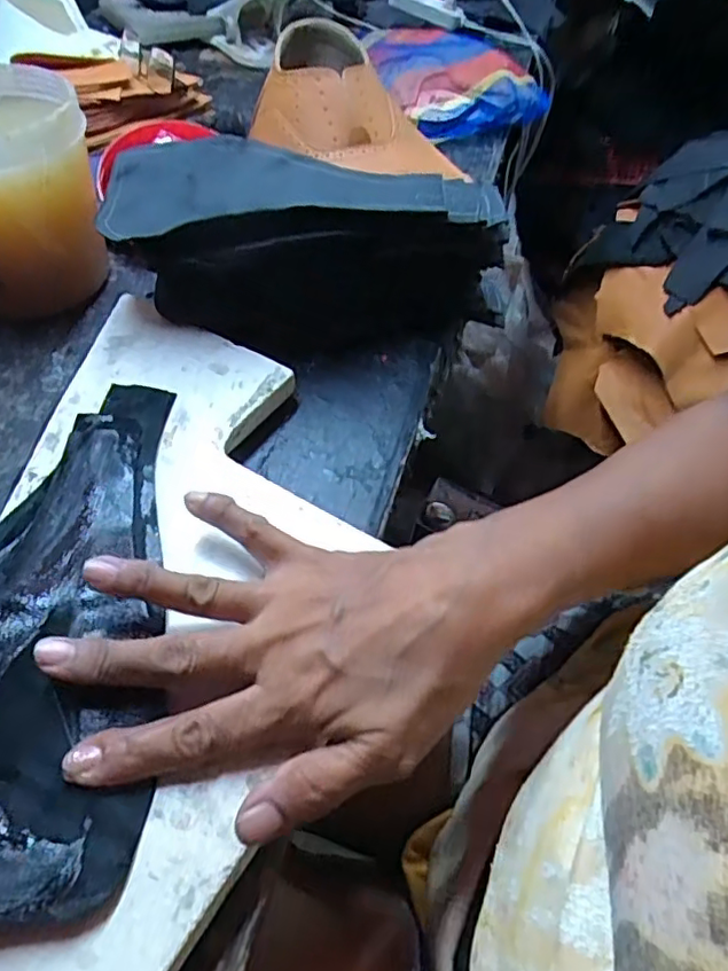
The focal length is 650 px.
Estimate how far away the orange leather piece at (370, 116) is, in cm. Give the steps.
Opposite edges: (250, 127), (468, 178)
True size ≈ 20.3 cm
Apparent size = √((468 − 250)² + (178 − 127)²) = 224 px
Depth = focal length × true size ÷ apparent size = 650 × 20.3 ÷ 224 = 58.9 cm
